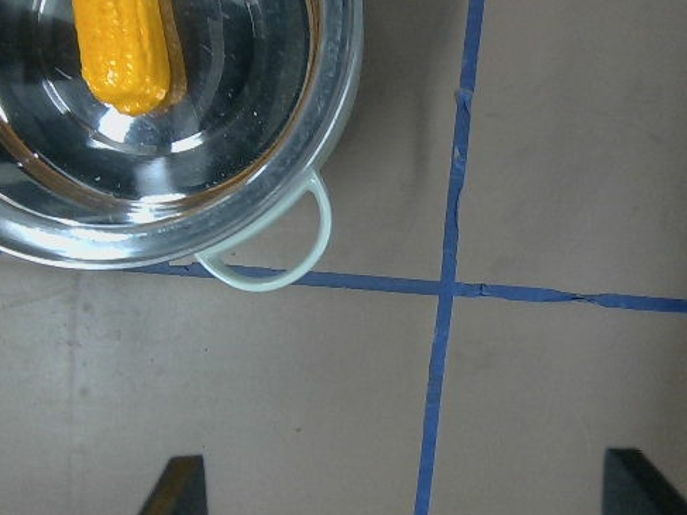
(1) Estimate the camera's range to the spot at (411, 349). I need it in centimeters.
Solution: Roughly 45.6 cm.
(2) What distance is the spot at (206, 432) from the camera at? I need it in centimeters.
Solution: Close to 46.5 cm.
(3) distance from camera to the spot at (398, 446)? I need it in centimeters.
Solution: It's roughly 46.8 cm from the lens.
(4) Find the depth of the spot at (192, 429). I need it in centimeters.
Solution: Maybe 46.5 cm.
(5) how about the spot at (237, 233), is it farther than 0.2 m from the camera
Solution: yes
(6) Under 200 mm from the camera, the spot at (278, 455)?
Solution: no
